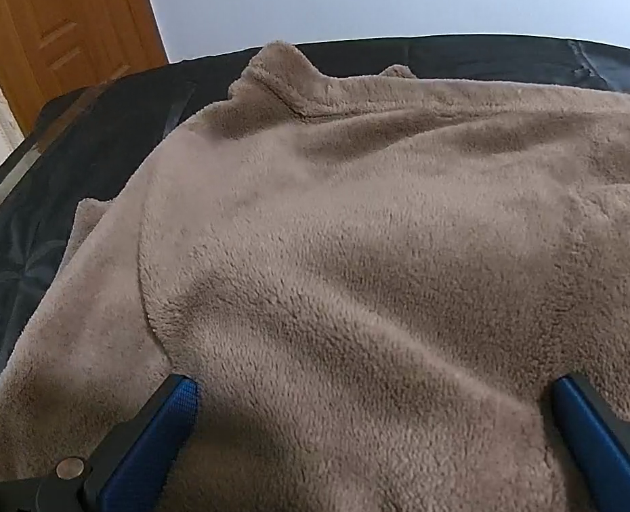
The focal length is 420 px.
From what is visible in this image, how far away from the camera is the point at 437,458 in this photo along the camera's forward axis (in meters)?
0.08

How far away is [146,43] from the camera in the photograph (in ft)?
4.17

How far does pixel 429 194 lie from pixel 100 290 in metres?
0.11

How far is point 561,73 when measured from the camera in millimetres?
256

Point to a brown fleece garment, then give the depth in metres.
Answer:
(449, 257), 0.106 metres

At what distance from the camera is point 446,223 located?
0.11 m

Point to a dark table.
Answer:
(3, 236)

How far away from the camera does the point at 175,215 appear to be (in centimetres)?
13.9

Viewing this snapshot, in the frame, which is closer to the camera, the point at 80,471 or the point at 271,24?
the point at 80,471

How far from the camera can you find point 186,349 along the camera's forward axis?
0.11 metres

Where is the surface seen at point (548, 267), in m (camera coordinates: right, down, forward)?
(0.064, 0.003, 0.098)

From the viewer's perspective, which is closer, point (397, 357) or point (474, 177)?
point (397, 357)

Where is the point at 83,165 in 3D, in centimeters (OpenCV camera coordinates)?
(-17.4, -6.5, 26.2)

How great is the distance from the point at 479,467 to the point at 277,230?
0.281ft

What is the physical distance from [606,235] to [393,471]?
0.291 ft

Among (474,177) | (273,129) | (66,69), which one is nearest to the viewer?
(474,177)

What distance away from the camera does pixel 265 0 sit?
138.0cm

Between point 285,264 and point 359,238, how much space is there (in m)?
0.02

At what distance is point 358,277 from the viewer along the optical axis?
107mm
